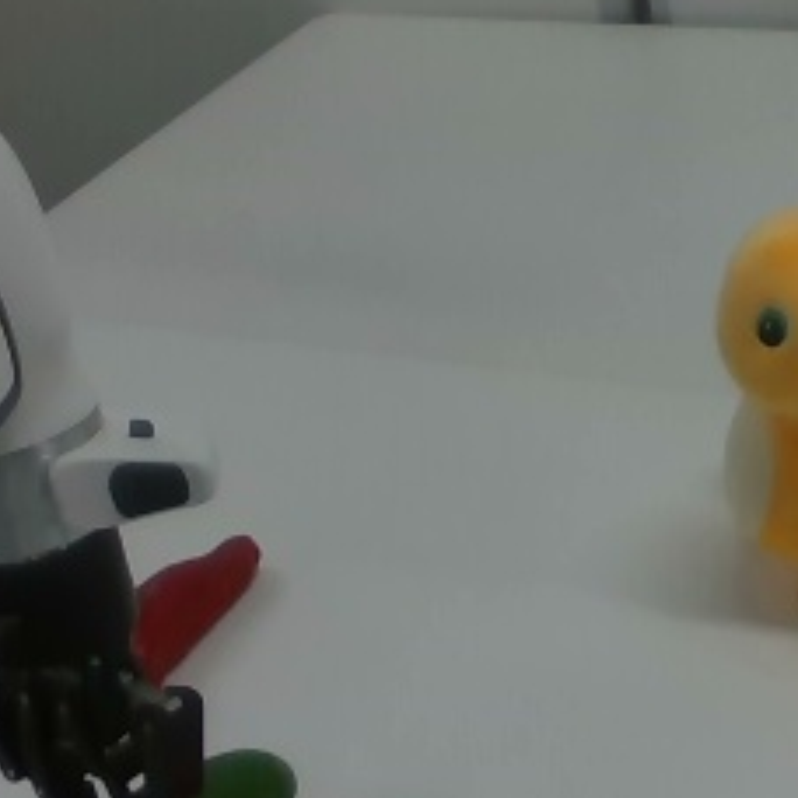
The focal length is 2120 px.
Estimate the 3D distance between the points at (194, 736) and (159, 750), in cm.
2.1
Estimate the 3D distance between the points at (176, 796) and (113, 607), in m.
0.09
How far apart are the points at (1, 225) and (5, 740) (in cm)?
26.6
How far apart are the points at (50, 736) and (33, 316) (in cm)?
21.1
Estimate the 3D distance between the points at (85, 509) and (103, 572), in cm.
4.0
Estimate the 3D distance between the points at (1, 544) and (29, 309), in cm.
9.9
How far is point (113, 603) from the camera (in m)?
0.93
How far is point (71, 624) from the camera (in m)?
0.91
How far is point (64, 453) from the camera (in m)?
0.89
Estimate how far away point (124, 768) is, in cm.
95.0
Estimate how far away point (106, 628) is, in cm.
92.3
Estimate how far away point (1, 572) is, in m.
0.91
